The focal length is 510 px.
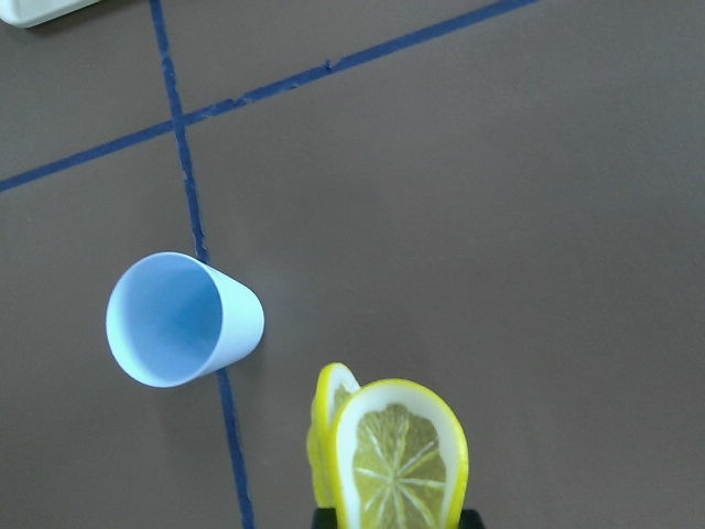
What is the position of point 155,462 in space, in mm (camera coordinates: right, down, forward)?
(-145, 146, 372)

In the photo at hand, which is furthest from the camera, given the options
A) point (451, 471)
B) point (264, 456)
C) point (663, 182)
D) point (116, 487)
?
point (116, 487)

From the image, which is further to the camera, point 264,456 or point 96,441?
point 96,441

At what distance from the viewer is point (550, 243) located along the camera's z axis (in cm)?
32.9

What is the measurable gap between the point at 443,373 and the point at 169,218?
0.779 feet

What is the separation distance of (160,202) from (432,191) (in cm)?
21.2

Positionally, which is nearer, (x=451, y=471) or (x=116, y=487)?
(x=451, y=471)

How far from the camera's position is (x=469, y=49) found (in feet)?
1.176

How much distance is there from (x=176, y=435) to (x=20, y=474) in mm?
141

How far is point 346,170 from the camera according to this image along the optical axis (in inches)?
14.50

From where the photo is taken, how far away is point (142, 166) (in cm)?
40.9

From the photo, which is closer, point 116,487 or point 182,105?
point 116,487

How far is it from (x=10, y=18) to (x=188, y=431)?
0.396m

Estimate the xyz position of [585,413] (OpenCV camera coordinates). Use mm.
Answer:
(142, 92, 311)

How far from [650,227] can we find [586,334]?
77 mm

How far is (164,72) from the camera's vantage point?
1.363 feet

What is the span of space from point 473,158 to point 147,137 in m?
0.258

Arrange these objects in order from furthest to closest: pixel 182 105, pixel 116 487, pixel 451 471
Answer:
1. pixel 182 105
2. pixel 116 487
3. pixel 451 471

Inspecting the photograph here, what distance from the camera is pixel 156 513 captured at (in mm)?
367

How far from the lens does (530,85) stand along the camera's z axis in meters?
0.345

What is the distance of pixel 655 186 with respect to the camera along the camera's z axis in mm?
319

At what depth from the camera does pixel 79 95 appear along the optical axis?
43.2cm

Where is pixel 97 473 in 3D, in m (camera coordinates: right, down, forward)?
(-0.193, 0.158, 0.382)
